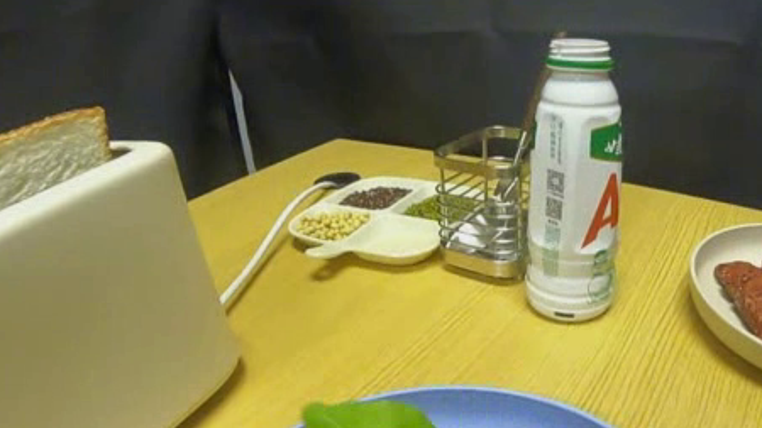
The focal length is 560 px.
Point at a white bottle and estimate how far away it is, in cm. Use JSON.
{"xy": [571, 234], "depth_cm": 34.9}
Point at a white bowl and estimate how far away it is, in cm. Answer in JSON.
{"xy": [744, 242], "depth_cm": 42.5}
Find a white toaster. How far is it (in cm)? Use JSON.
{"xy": [21, 344], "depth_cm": 19.6}
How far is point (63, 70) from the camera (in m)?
0.689
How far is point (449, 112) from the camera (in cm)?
75.4
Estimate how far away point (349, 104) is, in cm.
84.1
